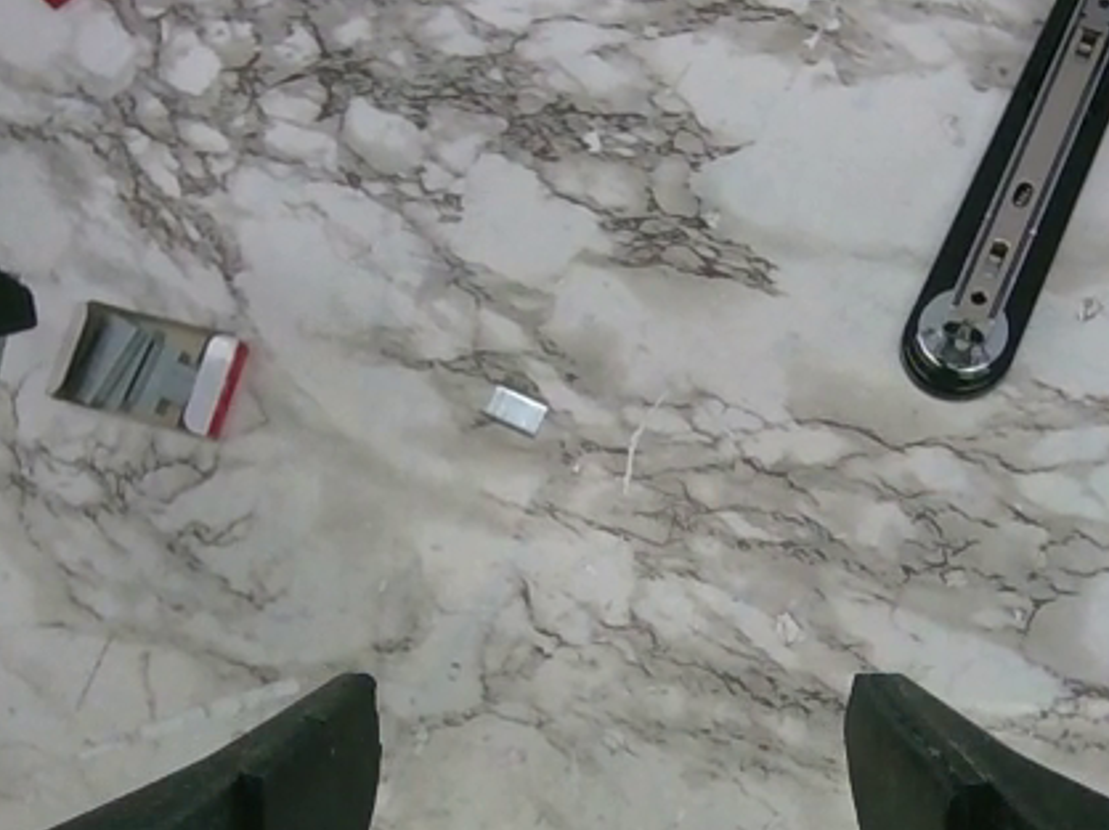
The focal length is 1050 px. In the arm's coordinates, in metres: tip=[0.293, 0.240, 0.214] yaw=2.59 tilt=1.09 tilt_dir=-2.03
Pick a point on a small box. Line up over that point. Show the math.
Small box: at (157, 372)
Going straight down, the gripper lands at: (737, 738)
Error right in the picture ≈ -0.214 m
Error up in the picture ≈ 0.138 m
Picture right, in the arm's axes = (cos(yaw), sin(yaw)) = (cos(2.59), sin(2.59)) = (-0.852, 0.524)
Picture up, in the arm's axes = (-sin(yaw), cos(yaw)) = (-0.524, -0.852)
Move = error right × picture right + error up × picture up = -0.214 × (-0.852, 0.524) + 0.138 × (-0.524, -0.852) = (0.110, -0.230) m
Target = tip + move = (0.293, 0.240) + (0.110, -0.230) = (0.403, 0.010) m
Distance to move = √(0.110² + (-0.230)²) = 0.255 m
Already lined up (within 0.02 m)? 0.255 ≥ 0.02, so no
